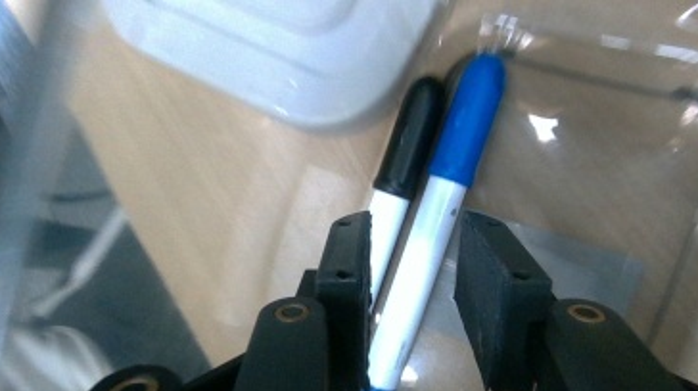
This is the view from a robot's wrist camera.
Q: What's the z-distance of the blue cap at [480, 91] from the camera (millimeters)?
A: Roughly 154mm.
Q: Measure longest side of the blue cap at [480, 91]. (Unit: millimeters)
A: Roughly 48mm.
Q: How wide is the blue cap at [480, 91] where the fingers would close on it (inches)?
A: 0.6in or so.
